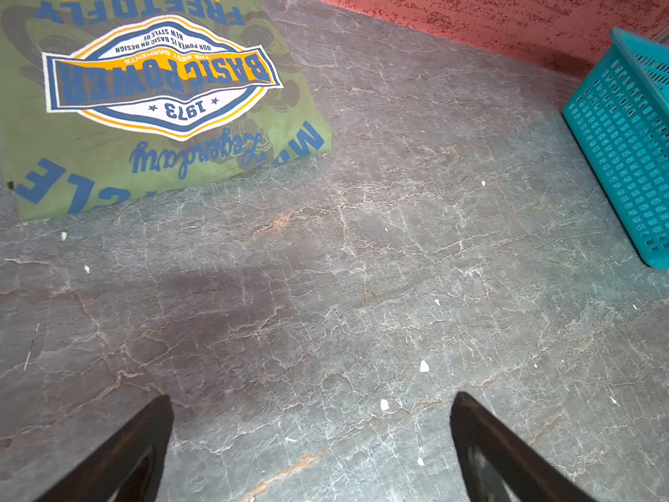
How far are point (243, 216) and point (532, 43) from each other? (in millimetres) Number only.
647
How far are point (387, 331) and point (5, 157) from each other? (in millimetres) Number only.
296
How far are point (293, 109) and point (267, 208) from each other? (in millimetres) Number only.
88
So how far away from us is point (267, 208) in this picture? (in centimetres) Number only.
25.0
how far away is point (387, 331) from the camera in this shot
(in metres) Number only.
0.246
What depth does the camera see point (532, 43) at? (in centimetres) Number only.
56.0
